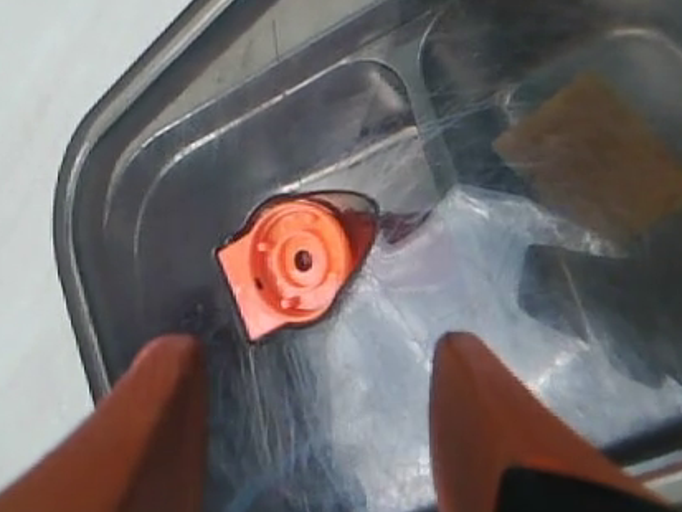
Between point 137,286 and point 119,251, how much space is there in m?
0.01

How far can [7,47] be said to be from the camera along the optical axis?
467mm

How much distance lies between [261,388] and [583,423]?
11.7 cm

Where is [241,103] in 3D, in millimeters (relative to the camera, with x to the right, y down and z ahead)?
(-38, -58, 305)

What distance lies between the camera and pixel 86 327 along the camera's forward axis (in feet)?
0.90

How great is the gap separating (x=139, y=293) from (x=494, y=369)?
0.21m

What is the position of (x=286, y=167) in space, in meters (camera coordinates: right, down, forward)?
(-0.021, -0.034, 0.315)

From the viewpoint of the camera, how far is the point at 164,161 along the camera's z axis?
0.30 meters

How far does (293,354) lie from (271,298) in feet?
0.24

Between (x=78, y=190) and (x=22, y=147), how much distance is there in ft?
0.60

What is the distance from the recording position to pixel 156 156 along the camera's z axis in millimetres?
300

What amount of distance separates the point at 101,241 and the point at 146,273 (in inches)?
0.80

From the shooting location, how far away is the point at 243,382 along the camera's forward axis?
31.4 centimetres

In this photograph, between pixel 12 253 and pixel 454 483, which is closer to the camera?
pixel 454 483

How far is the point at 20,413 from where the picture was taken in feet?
1.29

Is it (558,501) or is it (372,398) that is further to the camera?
(372,398)

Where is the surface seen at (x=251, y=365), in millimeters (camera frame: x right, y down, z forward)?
(-34, 42, 315)

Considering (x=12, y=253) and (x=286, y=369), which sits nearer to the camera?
(x=286, y=369)

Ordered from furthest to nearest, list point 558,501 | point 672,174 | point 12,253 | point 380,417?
1. point 12,253
2. point 380,417
3. point 672,174
4. point 558,501

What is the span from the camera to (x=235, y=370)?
1.034ft

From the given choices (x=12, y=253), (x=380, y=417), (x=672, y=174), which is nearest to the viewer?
(x=672, y=174)

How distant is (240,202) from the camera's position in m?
0.32

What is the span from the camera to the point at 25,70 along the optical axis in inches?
17.78
